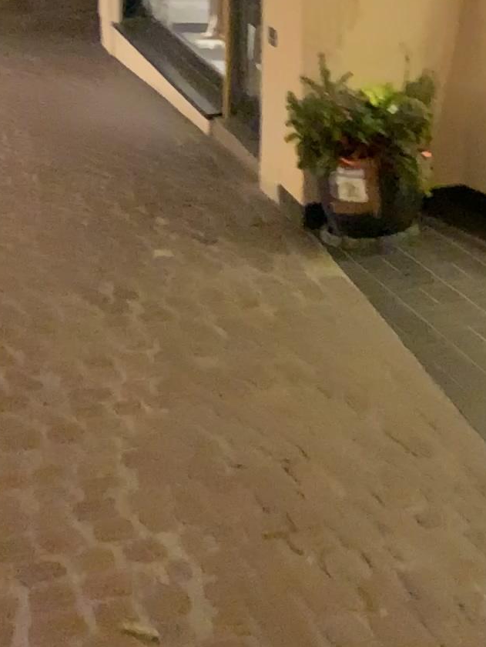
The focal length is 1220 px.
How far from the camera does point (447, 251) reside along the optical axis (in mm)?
4463

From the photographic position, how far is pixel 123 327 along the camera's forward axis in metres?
3.85

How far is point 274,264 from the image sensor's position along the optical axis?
4396 millimetres

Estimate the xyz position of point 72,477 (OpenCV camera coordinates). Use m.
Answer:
(-0.40, 0.36, 2.92)

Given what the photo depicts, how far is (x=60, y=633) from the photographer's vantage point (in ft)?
7.60

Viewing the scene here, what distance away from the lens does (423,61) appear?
4754mm

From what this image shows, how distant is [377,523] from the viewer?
2.66 m

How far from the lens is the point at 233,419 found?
3193 millimetres

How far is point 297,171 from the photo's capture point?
465cm

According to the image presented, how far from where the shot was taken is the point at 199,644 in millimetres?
2265
